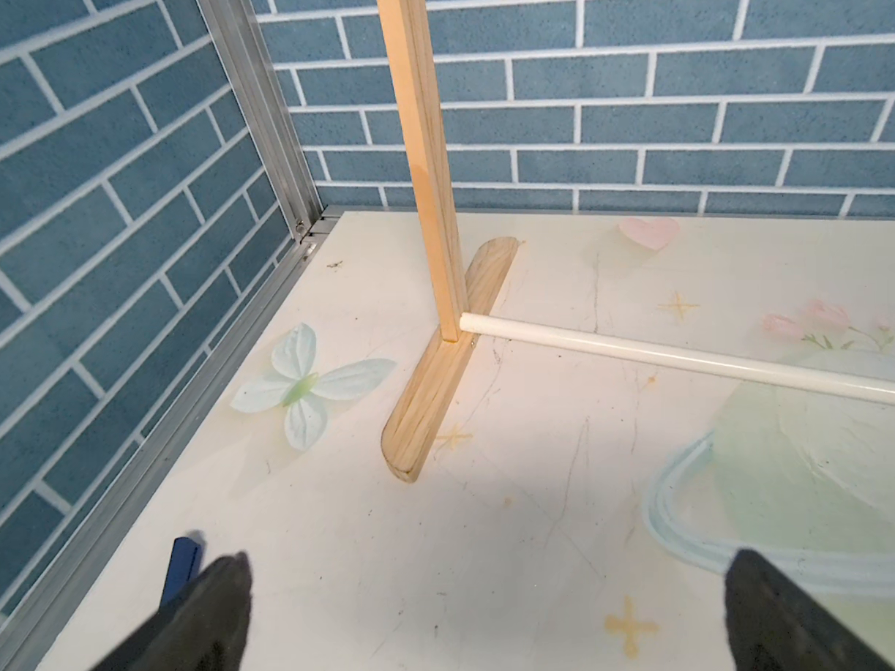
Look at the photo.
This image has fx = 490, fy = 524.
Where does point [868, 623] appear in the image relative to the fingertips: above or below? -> Below
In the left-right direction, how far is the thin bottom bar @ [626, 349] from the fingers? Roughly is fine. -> Right 100 mm
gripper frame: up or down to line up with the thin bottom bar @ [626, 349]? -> Down
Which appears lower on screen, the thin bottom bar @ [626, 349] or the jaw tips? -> The jaw tips
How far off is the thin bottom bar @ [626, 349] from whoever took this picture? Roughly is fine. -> 347 mm
